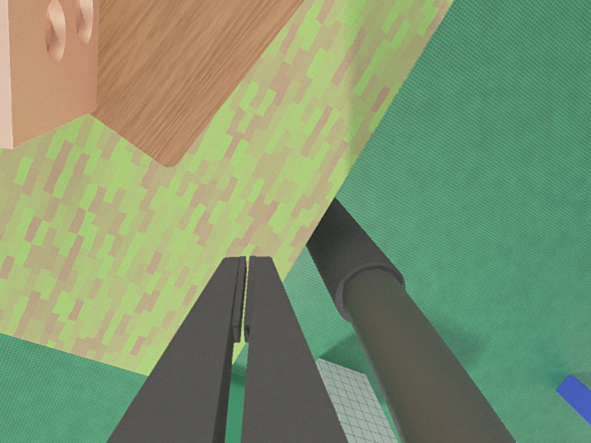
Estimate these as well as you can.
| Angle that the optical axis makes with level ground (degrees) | 66 degrees |
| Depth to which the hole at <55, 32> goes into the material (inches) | 0.4 inches |
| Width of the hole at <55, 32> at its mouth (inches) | 1.5 inches |
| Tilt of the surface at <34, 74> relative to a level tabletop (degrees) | 90 degrees |
